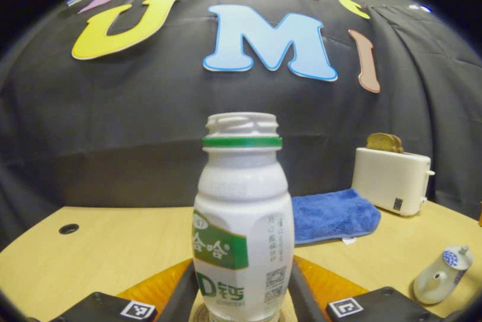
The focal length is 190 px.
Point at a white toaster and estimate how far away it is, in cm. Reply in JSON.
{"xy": [391, 173], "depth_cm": 36.2}
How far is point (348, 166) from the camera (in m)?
0.542
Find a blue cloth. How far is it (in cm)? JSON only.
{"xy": [335, 215], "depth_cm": 30.7}
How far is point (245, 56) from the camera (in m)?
0.374
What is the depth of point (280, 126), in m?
0.450
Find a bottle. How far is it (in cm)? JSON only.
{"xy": [243, 226], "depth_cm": 7.9}
